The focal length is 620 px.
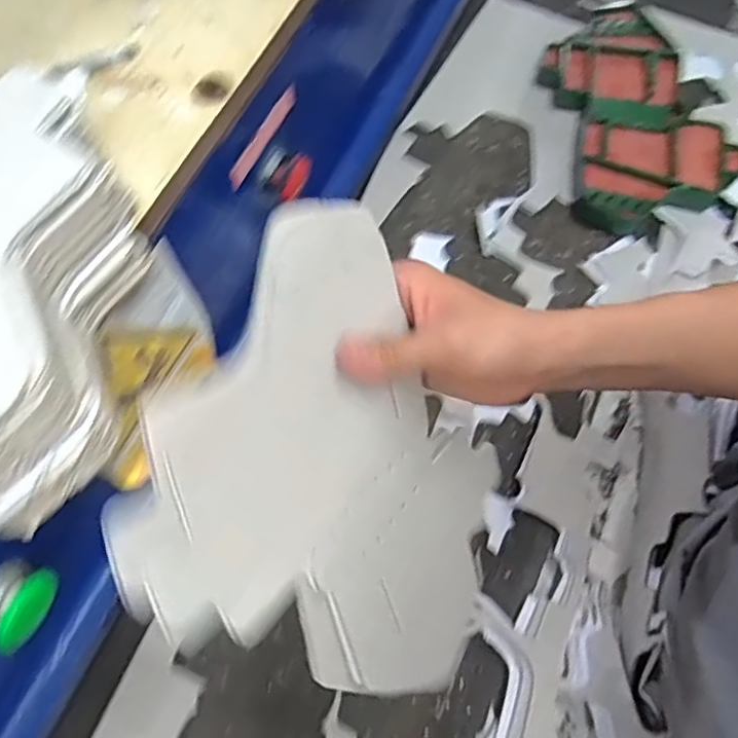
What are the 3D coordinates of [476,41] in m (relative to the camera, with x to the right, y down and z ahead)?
(0.161, -0.492, 0.904)

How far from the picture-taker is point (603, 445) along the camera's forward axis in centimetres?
64.9

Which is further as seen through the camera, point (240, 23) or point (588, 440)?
point (588, 440)

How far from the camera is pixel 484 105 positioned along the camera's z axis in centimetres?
99.4

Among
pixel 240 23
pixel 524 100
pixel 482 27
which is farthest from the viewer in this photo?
pixel 524 100

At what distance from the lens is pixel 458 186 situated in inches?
30.02

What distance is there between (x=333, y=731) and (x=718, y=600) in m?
0.328

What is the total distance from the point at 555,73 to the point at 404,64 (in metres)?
0.229

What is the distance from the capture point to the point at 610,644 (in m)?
0.559

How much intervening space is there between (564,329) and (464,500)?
156 millimetres

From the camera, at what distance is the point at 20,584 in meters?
0.354

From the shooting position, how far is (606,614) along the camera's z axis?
590 millimetres

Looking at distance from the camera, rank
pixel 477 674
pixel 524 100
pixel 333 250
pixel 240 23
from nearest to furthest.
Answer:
pixel 333 250 → pixel 240 23 → pixel 477 674 → pixel 524 100

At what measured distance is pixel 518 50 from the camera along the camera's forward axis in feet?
2.953

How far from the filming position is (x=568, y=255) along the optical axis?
2.320 feet

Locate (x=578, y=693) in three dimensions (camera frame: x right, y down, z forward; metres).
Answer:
(0.179, 0.276, 0.562)

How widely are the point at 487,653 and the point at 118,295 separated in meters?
0.453

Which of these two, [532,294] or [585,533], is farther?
[532,294]

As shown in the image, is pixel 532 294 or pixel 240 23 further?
pixel 532 294

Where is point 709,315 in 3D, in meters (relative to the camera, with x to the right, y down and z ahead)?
(0.190, -0.031, 0.353)

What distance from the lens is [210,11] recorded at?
423mm

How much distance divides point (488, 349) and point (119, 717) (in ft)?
1.541

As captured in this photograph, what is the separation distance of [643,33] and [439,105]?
12.89 inches
